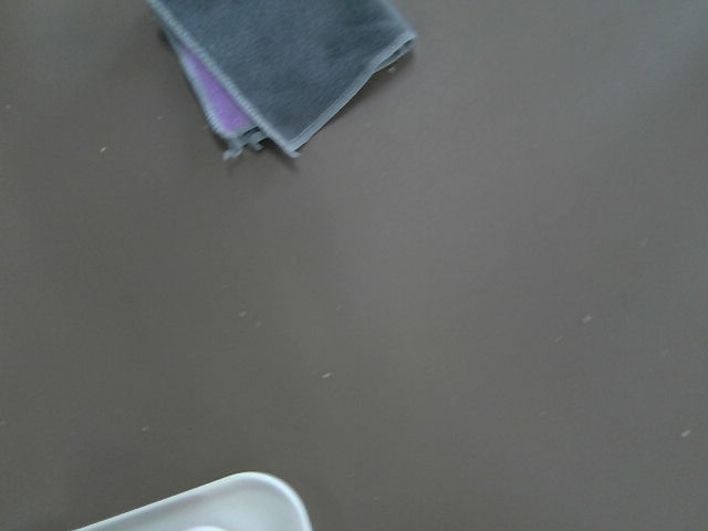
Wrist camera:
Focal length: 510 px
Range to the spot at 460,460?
30.1 centimetres
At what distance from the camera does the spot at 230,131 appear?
32.0 centimetres
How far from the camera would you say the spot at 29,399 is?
31.7 centimetres
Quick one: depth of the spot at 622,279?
30.7 centimetres
